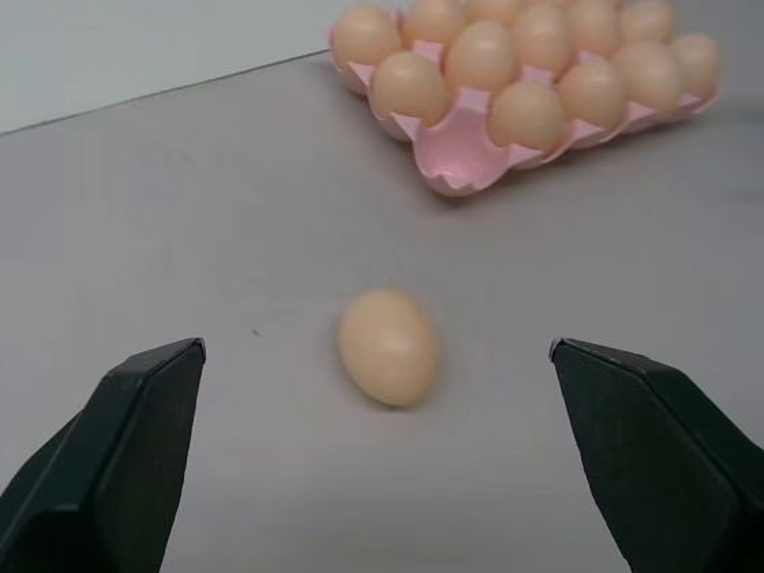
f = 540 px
the smooth oval egg at (525, 116) physical width: 3.8 centimetres
the egg carton distance from lens: 28.8 centimetres
